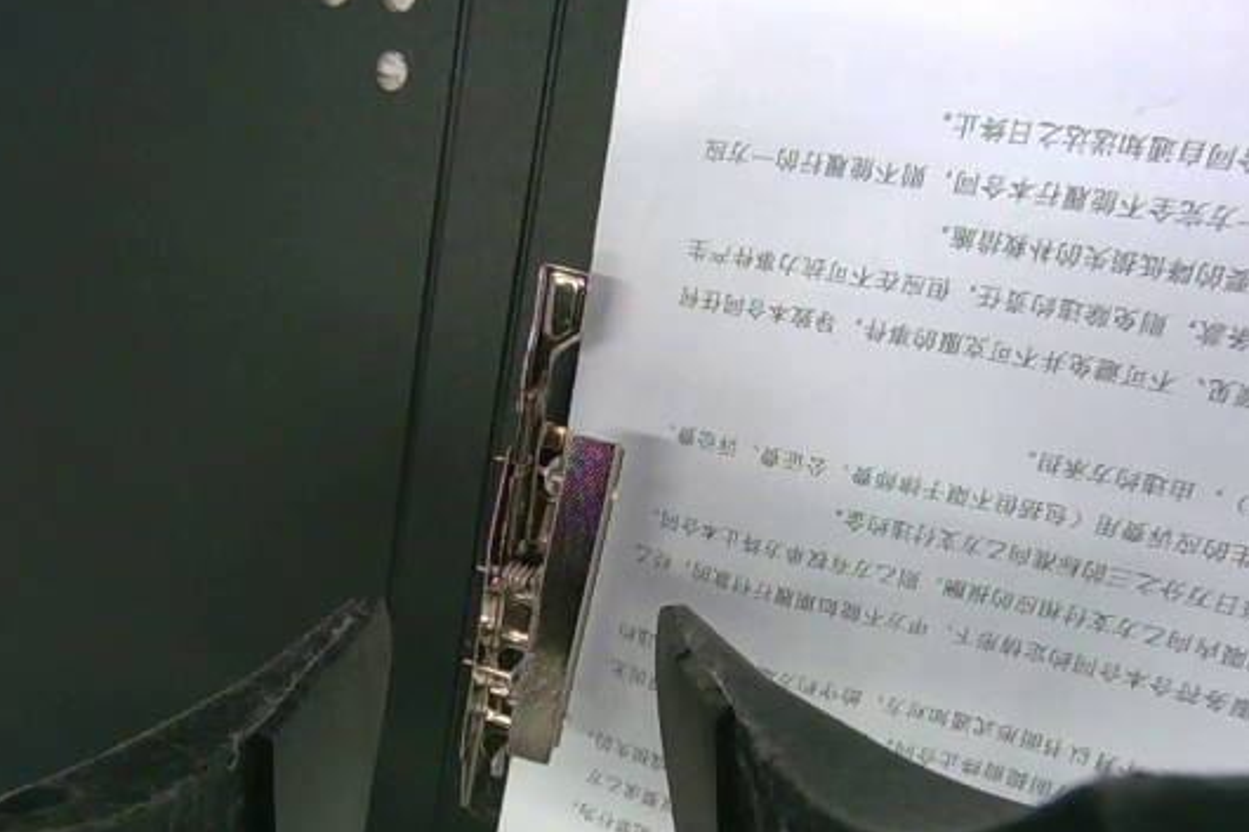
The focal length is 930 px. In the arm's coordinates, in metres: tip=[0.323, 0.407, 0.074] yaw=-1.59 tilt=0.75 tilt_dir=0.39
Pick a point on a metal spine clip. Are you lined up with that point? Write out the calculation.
Metal spine clip: pixel (543, 573)
Where the gripper would land if it went straight down: (575, 585)
Offset right in the image ~ -0.007 m
Offset up in the image ~ 0.002 m
Image right, in the arm's axes = (cos(yaw), sin(yaw)) = (cos(-1.59), sin(-1.59)) = (-0.019, -1.000)
Image up, in the arm's axes = (-sin(yaw), cos(yaw)) = (1.000, -0.019)
Move = offset right * image right + offset up * image up = -0.007 * (-0.019, -1.000) + 0.002 * (1.000, -0.019) = (0.002, 0.007) m
Target = tip + move = (0.323, 0.407) + (0.002, 0.007) = (0.325, 0.414) m
Length of the move = sqrt(0.002**2 + 0.007**2) = 0.007 m
Lined up (within 0.02 m)? 0.007 < 0.02, so yes
